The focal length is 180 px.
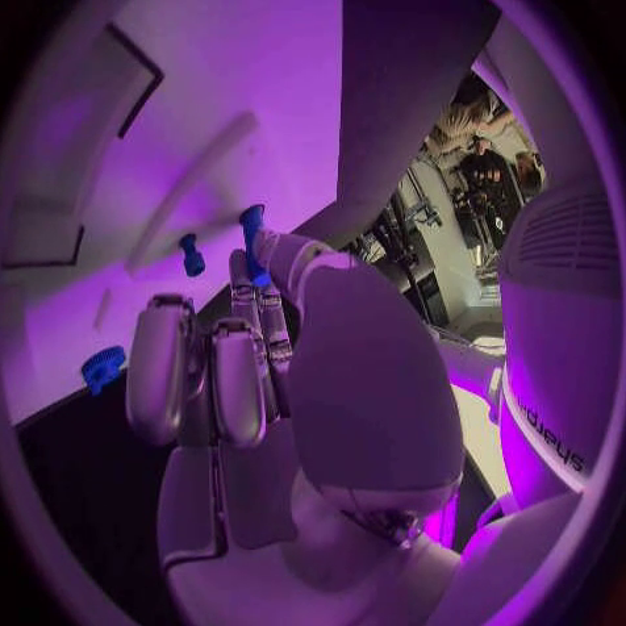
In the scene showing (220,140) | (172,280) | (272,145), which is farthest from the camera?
(172,280)

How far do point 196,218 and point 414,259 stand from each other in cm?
65.6

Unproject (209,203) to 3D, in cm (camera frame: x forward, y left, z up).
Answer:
(8.5, 6.0, 5.2)

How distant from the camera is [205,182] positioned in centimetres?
7.2

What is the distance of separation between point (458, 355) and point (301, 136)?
519 millimetres

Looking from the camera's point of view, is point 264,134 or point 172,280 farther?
point 172,280

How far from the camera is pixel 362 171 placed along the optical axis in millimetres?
185

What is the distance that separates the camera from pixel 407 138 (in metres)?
0.16

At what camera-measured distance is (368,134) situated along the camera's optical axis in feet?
0.41

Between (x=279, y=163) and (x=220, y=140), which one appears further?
(x=279, y=163)

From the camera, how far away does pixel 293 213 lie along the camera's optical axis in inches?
7.04

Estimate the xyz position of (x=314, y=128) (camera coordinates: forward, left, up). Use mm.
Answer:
(90, -2, 95)

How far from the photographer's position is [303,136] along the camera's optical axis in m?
0.09

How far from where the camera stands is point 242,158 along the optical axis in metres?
0.08

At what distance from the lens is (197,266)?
0.10 meters

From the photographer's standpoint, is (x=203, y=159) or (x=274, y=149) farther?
(x=274, y=149)

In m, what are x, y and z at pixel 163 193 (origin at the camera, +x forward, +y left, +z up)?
(0.059, 0.071, 0.046)

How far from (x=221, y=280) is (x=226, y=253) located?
66 millimetres

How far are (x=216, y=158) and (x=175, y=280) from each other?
103 mm

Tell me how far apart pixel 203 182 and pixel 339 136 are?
0.336 ft

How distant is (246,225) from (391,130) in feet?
0.52

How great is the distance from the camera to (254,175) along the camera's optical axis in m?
0.10

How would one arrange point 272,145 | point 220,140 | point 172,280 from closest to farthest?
point 220,140 → point 272,145 → point 172,280
